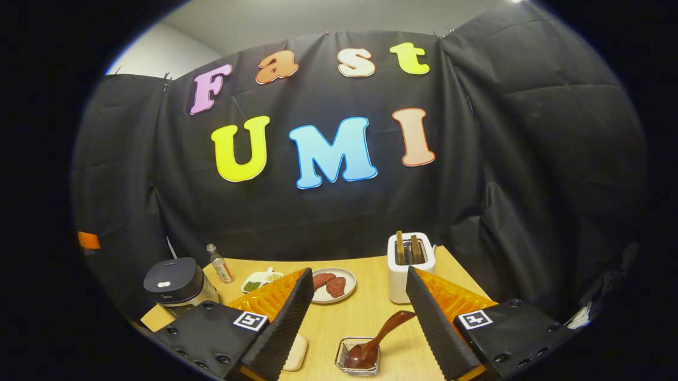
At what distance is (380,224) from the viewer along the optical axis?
2.860 ft

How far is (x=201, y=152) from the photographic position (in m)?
0.856

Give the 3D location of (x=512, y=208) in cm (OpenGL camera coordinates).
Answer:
(77.5, -9.6, -61.2)

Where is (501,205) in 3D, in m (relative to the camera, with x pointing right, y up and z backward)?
(0.755, -0.083, -0.673)

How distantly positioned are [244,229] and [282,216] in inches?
9.38

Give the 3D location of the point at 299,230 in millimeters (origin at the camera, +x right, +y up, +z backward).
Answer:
(-187, -211, -884)

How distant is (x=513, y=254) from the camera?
55.0 centimetres

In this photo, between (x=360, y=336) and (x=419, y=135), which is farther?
(x=419, y=135)

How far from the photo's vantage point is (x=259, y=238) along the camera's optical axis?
89.5 cm

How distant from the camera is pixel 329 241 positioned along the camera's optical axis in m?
0.886

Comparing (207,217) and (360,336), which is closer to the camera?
(360,336)

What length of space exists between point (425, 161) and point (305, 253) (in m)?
0.759

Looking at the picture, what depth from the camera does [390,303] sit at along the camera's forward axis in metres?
0.456

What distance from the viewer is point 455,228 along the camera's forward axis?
0.832 m

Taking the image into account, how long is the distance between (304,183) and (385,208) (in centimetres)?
38.7

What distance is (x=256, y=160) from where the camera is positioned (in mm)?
842

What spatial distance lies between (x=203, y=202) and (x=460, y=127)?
1.426 meters

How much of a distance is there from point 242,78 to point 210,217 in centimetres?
86.8

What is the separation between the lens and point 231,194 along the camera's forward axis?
2.872ft

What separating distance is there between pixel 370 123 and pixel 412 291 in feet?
2.711
